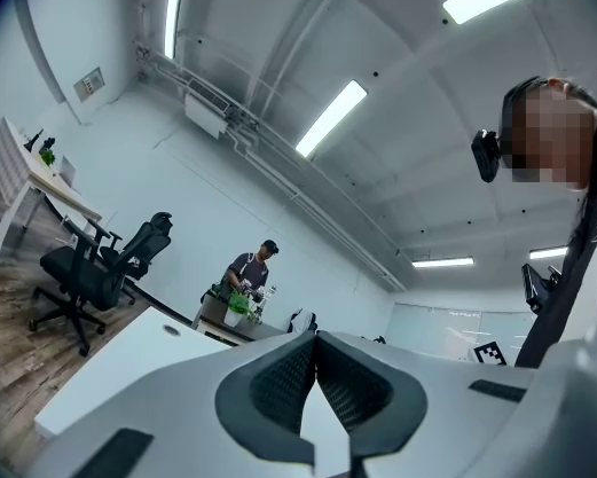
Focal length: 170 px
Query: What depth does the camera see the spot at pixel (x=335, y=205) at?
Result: About 3.75 m
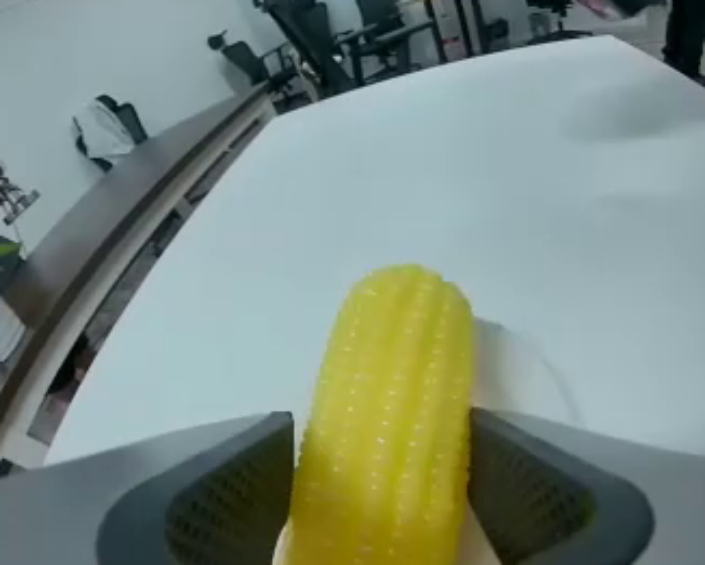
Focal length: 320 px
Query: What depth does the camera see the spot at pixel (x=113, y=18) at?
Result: About 1.93 m
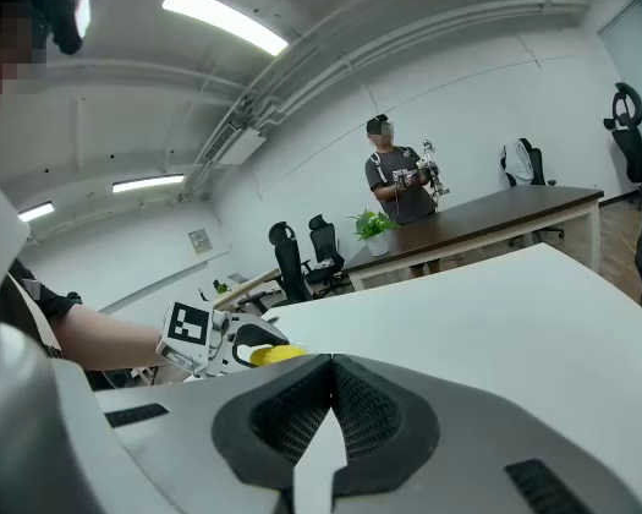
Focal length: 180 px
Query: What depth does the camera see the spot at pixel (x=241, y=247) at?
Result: About 4.53 m
